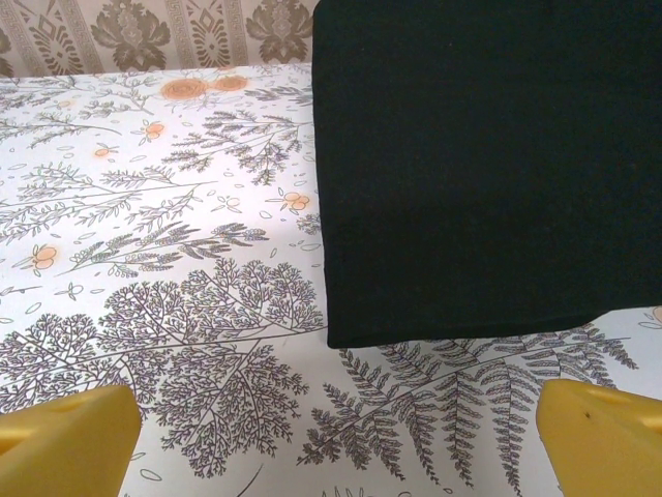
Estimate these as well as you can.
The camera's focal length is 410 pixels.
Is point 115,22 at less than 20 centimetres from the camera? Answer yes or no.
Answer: no
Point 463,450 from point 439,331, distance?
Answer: approx 0.052 metres
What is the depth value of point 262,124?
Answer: Depth: 0.316 metres.
